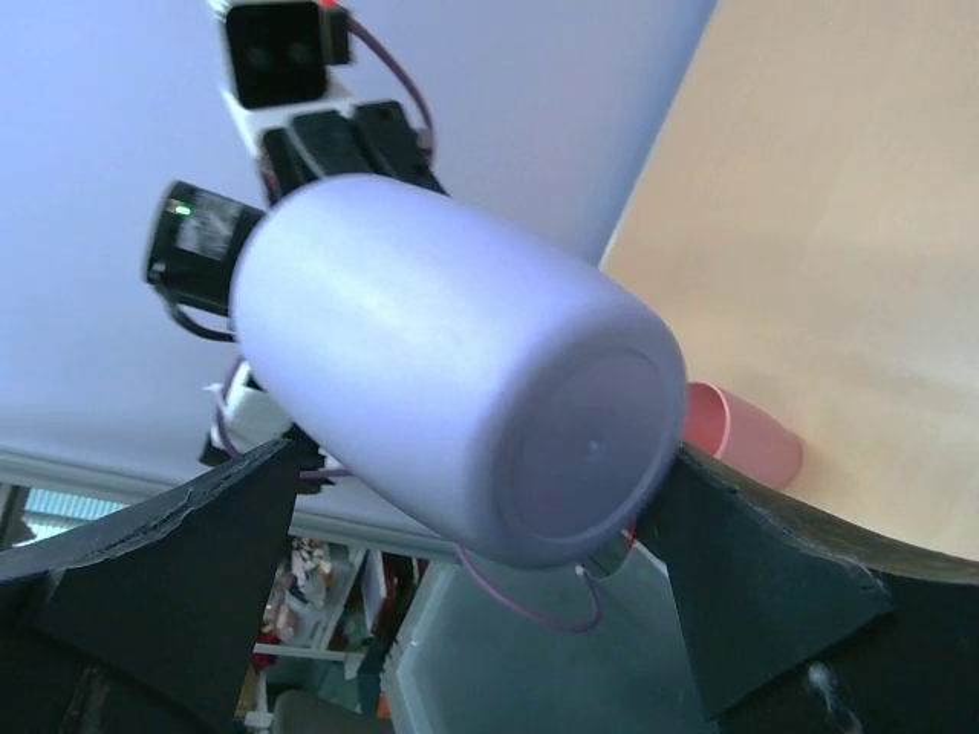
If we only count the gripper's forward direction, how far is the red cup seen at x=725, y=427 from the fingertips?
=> 16.3 cm
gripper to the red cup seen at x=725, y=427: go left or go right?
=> right
